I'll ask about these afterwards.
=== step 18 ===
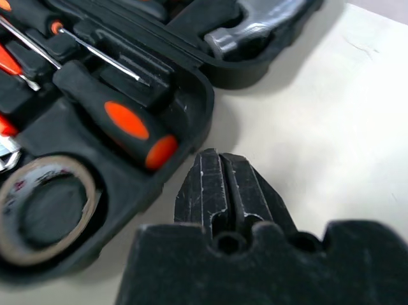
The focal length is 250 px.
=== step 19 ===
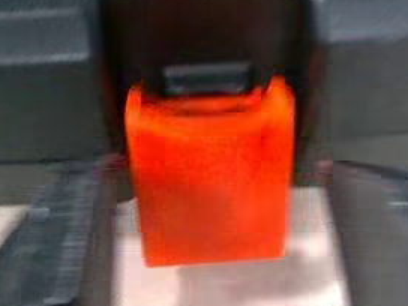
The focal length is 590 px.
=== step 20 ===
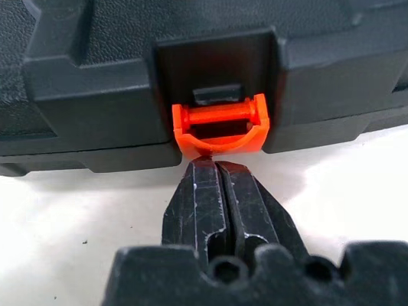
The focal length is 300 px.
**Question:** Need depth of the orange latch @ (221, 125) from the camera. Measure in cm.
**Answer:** 9.4 centimetres.

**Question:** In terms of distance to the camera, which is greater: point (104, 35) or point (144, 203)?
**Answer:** Point (144, 203).

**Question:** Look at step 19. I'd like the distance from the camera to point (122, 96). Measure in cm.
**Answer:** 10.7 centimetres.

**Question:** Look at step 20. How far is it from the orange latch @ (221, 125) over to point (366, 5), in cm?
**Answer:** 4.8 centimetres.

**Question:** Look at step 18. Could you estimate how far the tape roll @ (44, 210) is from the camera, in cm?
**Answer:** 12.4 centimetres.

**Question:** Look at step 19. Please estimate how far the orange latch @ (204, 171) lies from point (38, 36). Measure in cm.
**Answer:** 3.5 centimetres.

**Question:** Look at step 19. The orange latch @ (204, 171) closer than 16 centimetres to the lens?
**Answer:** Yes.

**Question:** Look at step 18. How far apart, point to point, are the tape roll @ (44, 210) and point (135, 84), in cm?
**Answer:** 8.5 centimetres.

